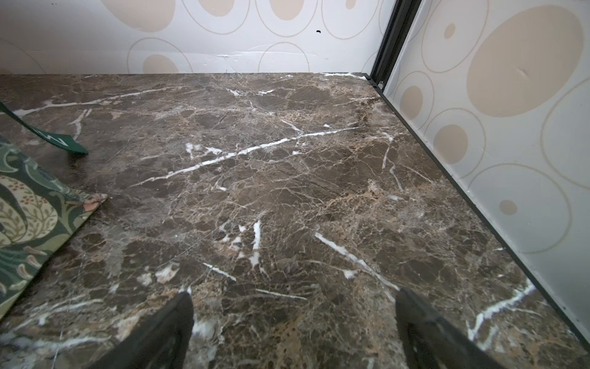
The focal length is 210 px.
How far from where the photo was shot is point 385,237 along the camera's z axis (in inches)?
7.68

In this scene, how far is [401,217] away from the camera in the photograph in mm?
210

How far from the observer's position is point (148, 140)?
243 millimetres

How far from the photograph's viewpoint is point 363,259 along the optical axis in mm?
181

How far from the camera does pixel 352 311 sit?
0.510 feet

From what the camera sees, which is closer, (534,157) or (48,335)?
(48,335)

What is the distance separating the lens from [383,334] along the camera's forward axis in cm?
14.8

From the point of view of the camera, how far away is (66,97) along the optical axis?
0.907 ft

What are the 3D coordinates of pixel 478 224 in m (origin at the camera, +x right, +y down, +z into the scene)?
(0.191, 0.040, 0.213)

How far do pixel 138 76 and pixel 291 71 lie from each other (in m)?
0.26

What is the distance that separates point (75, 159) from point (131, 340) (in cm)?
24.3

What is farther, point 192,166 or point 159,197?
point 192,166

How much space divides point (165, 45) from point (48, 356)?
15.44 inches

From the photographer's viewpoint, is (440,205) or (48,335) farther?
(440,205)

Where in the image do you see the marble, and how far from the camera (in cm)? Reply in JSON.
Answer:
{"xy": [287, 160], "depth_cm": 24.5}

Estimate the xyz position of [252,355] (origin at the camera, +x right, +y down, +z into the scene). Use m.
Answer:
(-0.027, 0.105, 0.135)

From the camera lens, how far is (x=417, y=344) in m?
0.08

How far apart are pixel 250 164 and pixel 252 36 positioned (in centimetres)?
25.9
